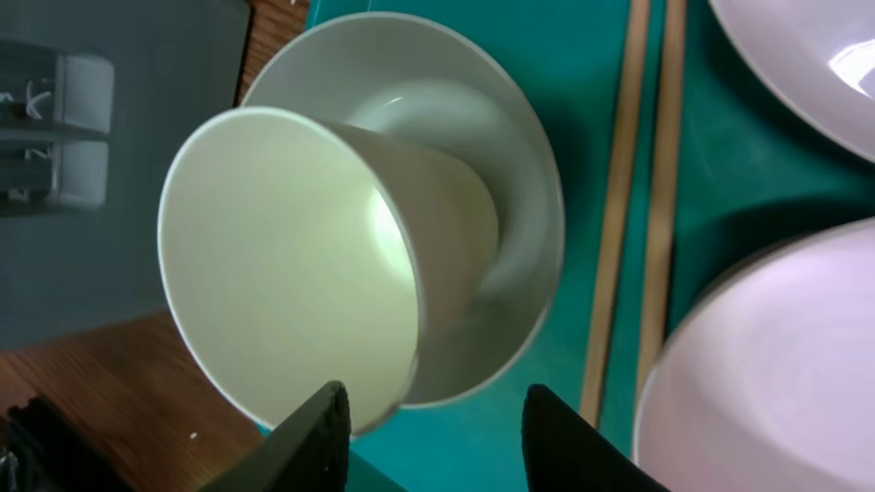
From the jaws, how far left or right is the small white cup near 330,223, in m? Something like 0.034 m to the left.
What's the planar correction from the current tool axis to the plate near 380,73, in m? Move the gripper 0.019 m to the left and 0.061 m up.
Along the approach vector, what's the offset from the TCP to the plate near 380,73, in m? About 0.092 m, forward only.
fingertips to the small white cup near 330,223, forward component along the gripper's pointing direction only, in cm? That'd be 6.3 cm.
